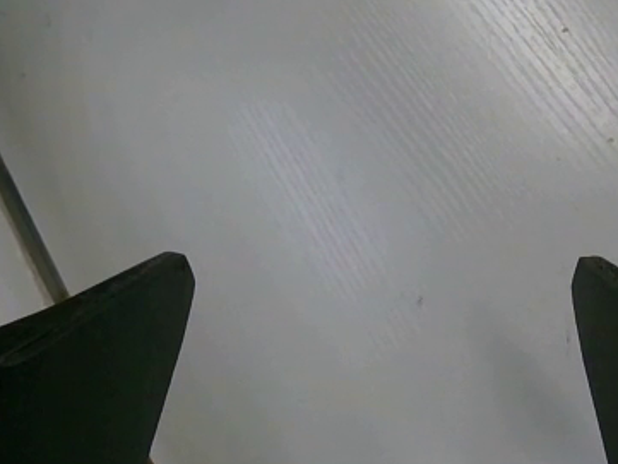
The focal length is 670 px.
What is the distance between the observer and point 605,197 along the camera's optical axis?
281 millimetres

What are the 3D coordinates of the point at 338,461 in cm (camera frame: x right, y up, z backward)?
(1.6, -11.7, -35.2)

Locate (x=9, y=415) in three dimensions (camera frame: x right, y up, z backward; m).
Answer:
(-0.037, -0.023, -0.091)

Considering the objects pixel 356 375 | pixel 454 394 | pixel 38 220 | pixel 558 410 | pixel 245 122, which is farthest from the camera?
pixel 38 220

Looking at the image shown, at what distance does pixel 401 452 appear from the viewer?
33.4 cm

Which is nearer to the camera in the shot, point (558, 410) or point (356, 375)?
point (558, 410)

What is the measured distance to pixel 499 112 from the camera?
0.996 ft

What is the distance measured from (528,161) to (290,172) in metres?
0.13

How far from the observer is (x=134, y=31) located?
1.359ft

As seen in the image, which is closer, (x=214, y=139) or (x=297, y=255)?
(x=297, y=255)

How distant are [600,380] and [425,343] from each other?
0.20m

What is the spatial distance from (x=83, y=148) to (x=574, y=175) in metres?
0.30

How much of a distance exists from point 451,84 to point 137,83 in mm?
197

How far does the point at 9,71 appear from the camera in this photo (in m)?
0.47

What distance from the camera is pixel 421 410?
12.92 inches

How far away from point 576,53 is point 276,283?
192 mm

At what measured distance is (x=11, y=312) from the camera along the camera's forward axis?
18.23 inches

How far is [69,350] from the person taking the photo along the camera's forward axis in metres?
0.10

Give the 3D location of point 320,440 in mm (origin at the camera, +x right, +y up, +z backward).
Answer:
(7, -107, -357)

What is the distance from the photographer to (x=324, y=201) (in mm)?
352

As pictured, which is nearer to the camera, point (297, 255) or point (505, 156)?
point (505, 156)

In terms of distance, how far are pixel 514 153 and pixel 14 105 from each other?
0.34 m

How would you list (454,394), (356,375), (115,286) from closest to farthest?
(115,286), (454,394), (356,375)
